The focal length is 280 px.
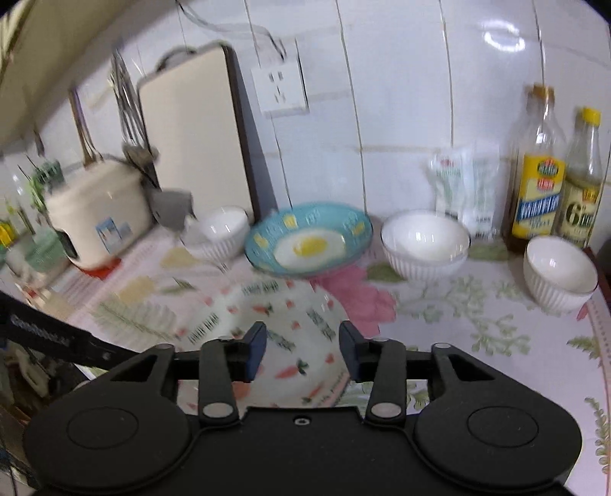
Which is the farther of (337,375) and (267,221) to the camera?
(267,221)

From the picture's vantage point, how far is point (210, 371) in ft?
0.245

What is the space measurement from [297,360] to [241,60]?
1.560ft

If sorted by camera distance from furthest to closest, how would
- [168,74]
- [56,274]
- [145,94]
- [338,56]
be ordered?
1. [56,274]
2. [145,94]
3. [168,74]
4. [338,56]

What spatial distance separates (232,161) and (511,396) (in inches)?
20.51

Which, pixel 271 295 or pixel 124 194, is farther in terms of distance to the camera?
pixel 124 194

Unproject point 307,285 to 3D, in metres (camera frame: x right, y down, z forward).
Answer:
(0.007, 0.024, 0.329)

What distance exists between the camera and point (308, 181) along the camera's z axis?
1.673 feet

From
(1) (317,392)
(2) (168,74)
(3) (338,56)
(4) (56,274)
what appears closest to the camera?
(1) (317,392)

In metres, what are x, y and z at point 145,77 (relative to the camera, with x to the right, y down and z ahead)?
(-0.345, -0.415, 0.459)

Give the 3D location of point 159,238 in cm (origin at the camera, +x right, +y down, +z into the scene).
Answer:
(-32.8, -6.1, 59.7)

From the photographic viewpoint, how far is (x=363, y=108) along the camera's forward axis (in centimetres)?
38.4

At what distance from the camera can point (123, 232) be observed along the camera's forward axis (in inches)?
22.21

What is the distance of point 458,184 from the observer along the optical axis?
0.359 m

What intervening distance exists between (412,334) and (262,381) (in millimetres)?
169

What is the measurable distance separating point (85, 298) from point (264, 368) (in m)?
0.466

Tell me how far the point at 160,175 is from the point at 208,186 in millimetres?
154

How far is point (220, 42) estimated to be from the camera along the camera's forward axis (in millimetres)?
373

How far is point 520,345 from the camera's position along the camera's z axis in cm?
24.0

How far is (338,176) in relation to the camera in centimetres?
47.9

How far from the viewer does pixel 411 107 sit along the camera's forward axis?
354 mm

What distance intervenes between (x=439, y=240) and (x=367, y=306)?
14.0 centimetres

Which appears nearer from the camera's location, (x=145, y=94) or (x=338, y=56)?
(x=338, y=56)
